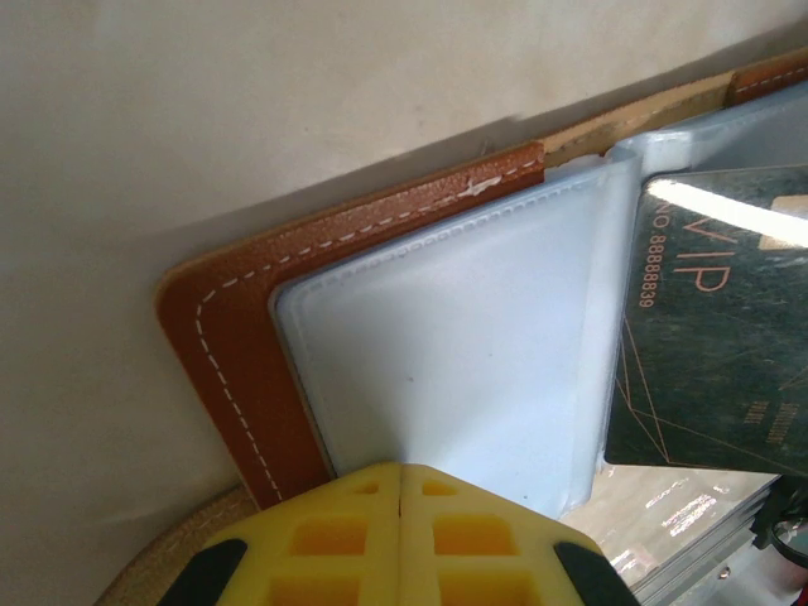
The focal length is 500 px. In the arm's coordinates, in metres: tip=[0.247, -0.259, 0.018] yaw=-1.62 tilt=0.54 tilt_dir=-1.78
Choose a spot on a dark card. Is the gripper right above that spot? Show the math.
Dark card: at (711, 385)
Spot straight below the gripper: (384, 466)
Offset right in the image ≈ 0.066 m
Offset up in the image ≈ 0.010 m
Image right, in the arm's axes = (cos(yaw), sin(yaw)) = (cos(-1.62), sin(-1.62)) = (-0.049, -0.999)
Image up, in the arm's axes = (-sin(yaw), cos(yaw)) = (0.999, -0.049)
Move = offset right · image right + offset up · image up = 0.066 · (-0.049, -0.999) + 0.010 · (0.999, -0.049) = (0.007, -0.066) m
New position = tip + move = (0.247, -0.259) + (0.007, -0.066) = (0.254, -0.325) m
Length of the move = √(0.007² + (-0.066)²) = 0.066 m
Lined up (within 0.02 m)? 0.066 ≥ 0.02, so no
